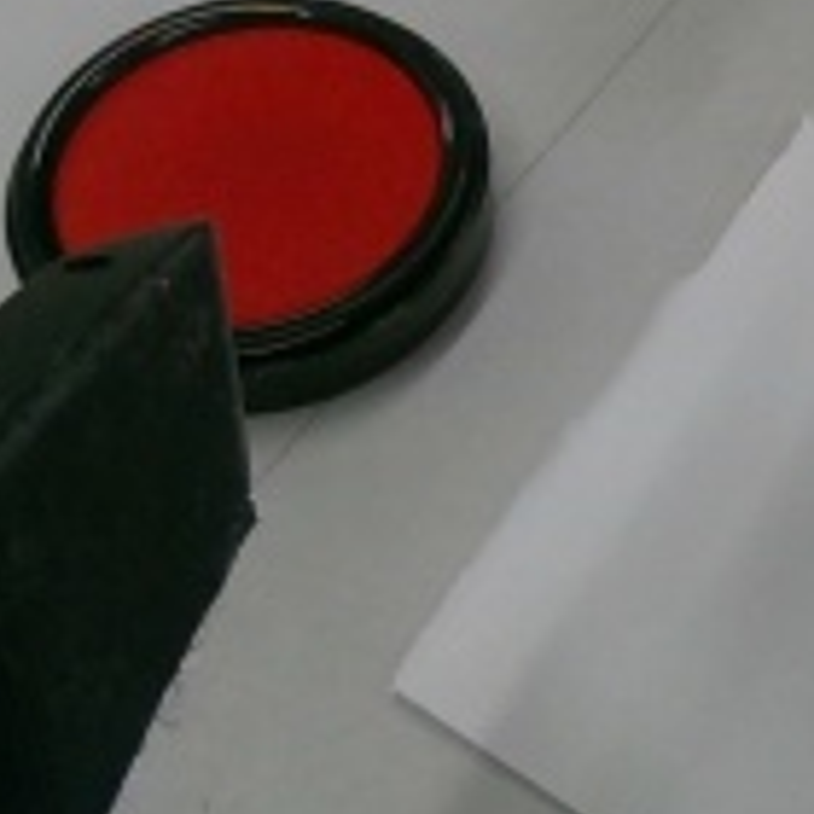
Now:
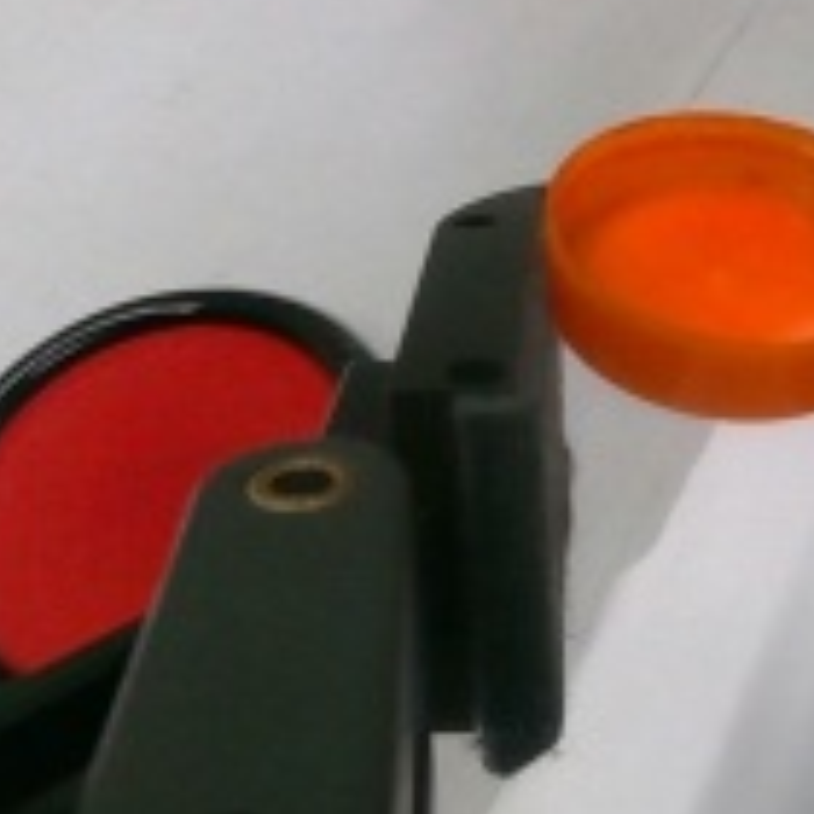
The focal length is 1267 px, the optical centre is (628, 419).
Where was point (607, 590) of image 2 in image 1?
[659, 297]
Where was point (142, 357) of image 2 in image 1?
[248, 45]
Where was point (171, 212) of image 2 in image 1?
out of view
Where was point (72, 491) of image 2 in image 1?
[178, 150]
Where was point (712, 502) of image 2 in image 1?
[759, 236]
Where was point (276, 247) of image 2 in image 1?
out of view
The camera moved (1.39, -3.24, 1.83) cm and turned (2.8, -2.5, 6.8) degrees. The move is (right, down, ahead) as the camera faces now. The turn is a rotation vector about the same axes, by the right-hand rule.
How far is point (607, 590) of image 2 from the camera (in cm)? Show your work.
Same point in image 1: (659, 297)
Lens distortion: small
Corrected for the turn = (659, 297) rotated by (-2.8, 2.5, -6.8) degrees = (703, 353)
Parallax in y = 353 - 590 = -237 px
Pixels from centre = 353 - 419 = -66 px
Depth = (focal length · move down - pixels from centre · move ahead) / parallax = (1267 · (-3.24) - (-66) · 1.83) / (-237) = (-4105.08 - (-120.78)) / (-237) = -3984.3 / (-237) = 16.8 cm
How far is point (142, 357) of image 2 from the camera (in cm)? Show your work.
Same point in image 1: (248, 45)
Lens distortion: small
Corrected for the turn = (248, 45) rotated by (-2.8, 2.5, -6.8) degrees = (275, 158)
Parallax in y = 158 - 357 = -199 px
Pixels from centre = 158 - 419 = -261 px
Depth = (focal length · move down - pixels from centre · move ahead) / parallax = (1267 · (-3.24) - (-261) · 1.83) / (-199) = (-4105.08 - (-477.63)) / (-199) = -3627.45 / (-199) = 18.2 cm
